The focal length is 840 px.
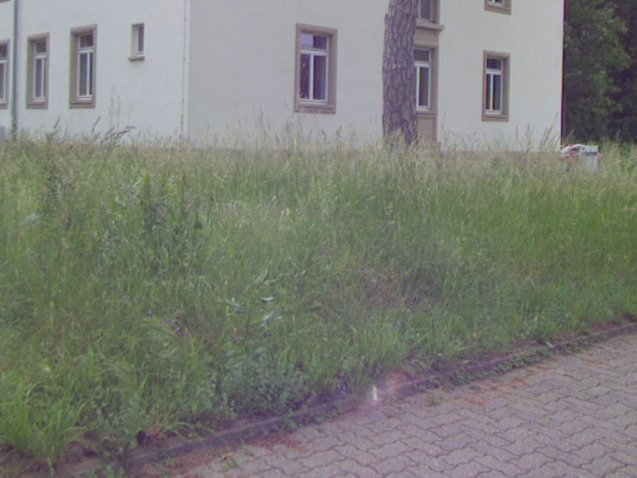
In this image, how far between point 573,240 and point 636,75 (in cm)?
7652

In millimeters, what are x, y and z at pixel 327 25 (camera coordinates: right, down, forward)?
(225, -5549, 22188)

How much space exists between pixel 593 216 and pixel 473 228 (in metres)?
1.09

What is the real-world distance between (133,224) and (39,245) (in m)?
0.59

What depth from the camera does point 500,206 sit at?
796 cm

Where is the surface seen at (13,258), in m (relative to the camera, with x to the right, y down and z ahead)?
(-1.82, 0.11, 4.92)

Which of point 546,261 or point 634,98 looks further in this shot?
point 634,98

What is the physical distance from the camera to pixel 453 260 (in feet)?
21.3

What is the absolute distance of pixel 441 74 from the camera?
25.8 metres

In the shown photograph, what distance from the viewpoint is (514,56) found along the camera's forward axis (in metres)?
28.4

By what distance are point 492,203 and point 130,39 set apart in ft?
52.1

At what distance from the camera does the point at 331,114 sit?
22.7 m

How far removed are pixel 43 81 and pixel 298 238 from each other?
22.1m

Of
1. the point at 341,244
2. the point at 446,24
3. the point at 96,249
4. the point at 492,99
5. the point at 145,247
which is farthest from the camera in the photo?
the point at 492,99

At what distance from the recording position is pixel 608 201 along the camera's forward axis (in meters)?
8.29

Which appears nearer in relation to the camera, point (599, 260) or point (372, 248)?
point (372, 248)

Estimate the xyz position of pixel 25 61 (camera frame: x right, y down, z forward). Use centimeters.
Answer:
(-929, -537, 2558)

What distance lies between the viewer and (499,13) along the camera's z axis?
27.6 metres

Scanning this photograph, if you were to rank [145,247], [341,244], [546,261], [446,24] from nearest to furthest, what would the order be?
[145,247] < [341,244] < [546,261] < [446,24]

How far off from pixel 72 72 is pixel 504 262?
64.3ft

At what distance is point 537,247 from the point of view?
271 inches

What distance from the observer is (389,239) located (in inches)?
244

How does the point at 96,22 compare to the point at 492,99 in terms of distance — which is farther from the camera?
the point at 492,99
